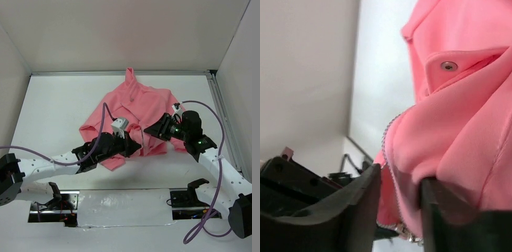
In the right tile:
range to the jacket at (501, 103) from gripper tips (millimeters) = 70
